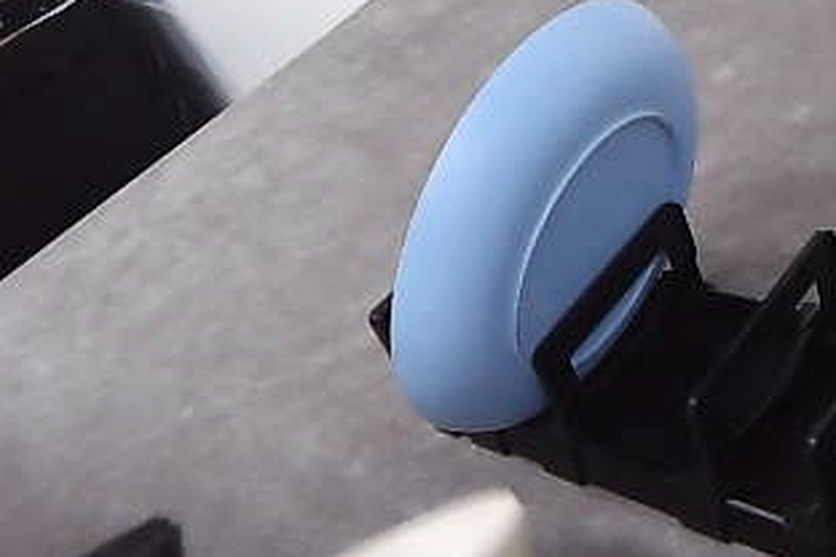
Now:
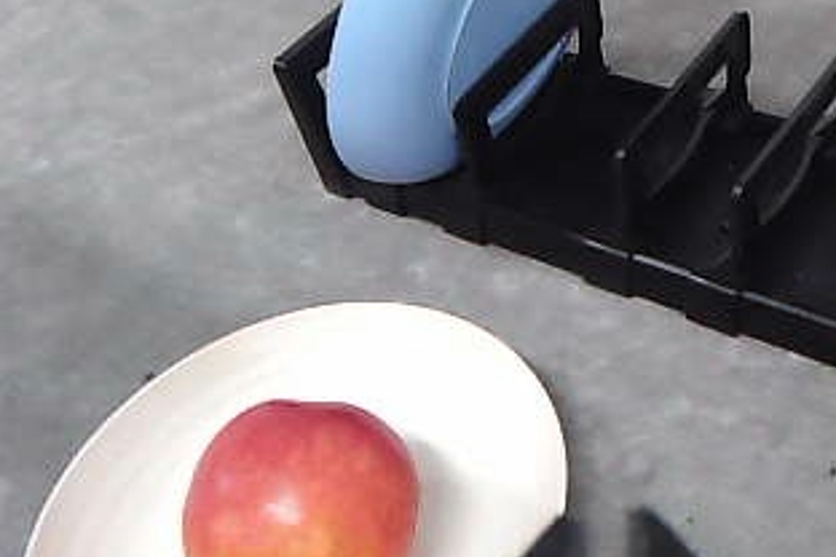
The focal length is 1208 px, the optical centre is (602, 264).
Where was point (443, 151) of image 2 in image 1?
[524, 398]
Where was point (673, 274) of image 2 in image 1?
[768, 521]
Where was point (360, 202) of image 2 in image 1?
[466, 441]
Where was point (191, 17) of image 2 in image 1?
[328, 251]
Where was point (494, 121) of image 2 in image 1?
[579, 361]
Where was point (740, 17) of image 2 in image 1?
[824, 235]
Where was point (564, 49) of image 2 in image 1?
[660, 268]
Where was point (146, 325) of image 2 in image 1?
out of view
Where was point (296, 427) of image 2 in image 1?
out of view
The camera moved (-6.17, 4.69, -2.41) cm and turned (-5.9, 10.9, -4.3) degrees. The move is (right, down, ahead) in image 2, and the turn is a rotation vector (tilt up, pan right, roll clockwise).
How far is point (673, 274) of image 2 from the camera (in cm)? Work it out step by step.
Match in image 1: (768, 521)
Lens distortion: small
Corrected for the turn = (768, 521) rotated by (5.9, -10.9, 4.3) degrees = (522, 395)
Parallax in x = 522 - 673 = -151 px
Pixels from centre = 522 - 602 = -80 px
Depth = (focal length × move right - pixels from centre × move ahead) / parallax = (1208 × (-6.17) - (-80) × (-2.41)) / (-151) = (-7453.36 - 192.8) / (-151) = -7646.16 / (-151) = 50.6 cm
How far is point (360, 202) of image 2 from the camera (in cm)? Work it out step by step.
Match in image 1: (466, 441)
Lens distortion: small
Corrected for the turn = (466, 441) rotated by (5.9, -10.9, 4.3) degrees = (219, 300)
Parallax in x = 219 - 360 = -141 px
Pixels from centre = 219 - 602 = -383 px
Depth = (focal length × move right - pixels from centre × move ahead) / parallax = (1208 × (-6.17) - (-383) × (-2.41)) / (-141) = (-7453.36 - 923.03) / (-141) = -8376.39 / (-141) = 59.4 cm
